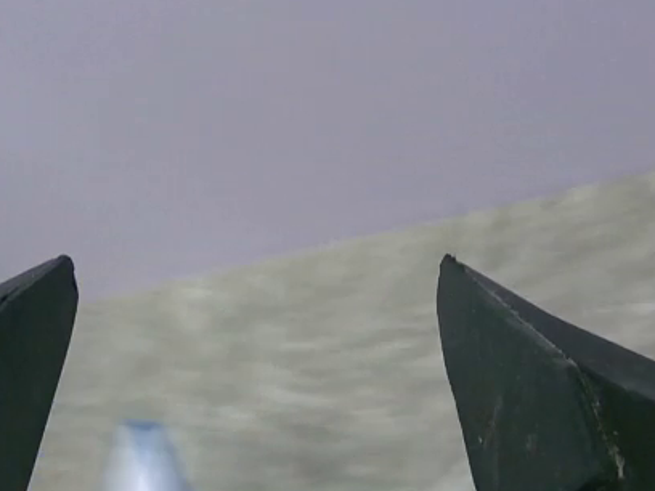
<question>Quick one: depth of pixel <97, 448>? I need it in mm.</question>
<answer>About 643mm</answer>
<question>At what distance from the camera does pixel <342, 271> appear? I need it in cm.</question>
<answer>About 65.9cm</answer>
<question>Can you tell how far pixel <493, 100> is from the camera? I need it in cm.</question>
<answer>About 54.4cm</answer>
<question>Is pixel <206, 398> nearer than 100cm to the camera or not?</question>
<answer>Yep</answer>
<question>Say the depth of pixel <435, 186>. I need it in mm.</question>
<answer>About 628mm</answer>
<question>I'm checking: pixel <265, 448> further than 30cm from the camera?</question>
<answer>Yep</answer>
